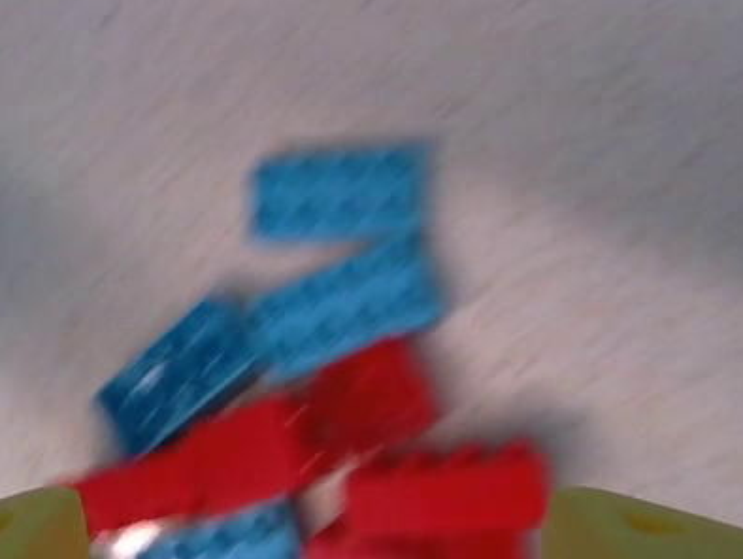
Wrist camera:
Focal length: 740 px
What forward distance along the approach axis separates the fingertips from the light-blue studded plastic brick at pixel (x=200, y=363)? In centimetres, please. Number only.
15.5

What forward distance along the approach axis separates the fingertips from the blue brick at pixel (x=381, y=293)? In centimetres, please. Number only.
15.4

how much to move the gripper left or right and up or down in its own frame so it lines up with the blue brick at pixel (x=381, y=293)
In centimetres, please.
2.5 to the right, then 5.4 down

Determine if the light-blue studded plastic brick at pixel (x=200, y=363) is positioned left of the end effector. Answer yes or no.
Yes

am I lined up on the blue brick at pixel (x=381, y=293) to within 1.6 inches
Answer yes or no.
No

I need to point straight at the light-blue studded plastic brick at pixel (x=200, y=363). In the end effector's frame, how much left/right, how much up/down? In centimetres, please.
3.9 to the left, then 8.5 down

